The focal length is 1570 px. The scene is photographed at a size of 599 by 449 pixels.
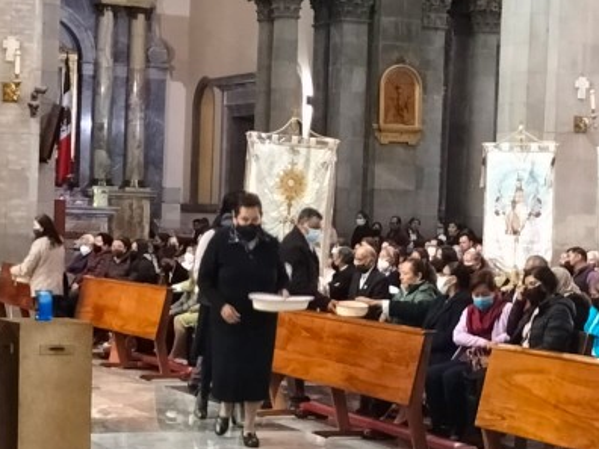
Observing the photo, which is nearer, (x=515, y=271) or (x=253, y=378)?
(x=253, y=378)

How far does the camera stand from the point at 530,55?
19719mm

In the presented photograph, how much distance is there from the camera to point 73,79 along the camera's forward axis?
3320 centimetres

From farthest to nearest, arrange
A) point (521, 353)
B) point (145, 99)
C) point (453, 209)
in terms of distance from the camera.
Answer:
point (145, 99), point (453, 209), point (521, 353)

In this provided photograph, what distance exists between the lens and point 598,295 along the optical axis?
12.1 meters

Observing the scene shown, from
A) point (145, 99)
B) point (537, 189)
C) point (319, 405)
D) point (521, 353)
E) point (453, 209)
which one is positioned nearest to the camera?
point (521, 353)

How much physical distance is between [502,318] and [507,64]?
9.06 meters

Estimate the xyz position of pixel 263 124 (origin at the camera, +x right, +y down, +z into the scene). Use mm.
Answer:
(-604, -1692, 26679)

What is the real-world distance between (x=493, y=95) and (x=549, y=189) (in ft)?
34.5

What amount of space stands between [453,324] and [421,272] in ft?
3.36

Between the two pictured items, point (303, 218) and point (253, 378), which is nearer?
point (253, 378)

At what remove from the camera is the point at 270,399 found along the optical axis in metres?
13.2

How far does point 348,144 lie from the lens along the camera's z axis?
84.8 feet

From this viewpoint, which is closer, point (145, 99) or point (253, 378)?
point (253, 378)

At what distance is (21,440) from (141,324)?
8828 millimetres

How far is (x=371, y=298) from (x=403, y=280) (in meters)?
1.21

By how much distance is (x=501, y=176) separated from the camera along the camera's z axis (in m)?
18.3

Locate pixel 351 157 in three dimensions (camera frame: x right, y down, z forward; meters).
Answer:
(0.85, -1.09, 25.88)

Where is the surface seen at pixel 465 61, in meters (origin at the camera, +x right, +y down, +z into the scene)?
(2.92, -2.88, 27.91)

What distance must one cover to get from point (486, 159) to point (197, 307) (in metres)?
4.87

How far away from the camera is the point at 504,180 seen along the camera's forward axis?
59.9 feet

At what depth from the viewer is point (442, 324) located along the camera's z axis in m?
11.9

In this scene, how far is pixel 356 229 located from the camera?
2474cm
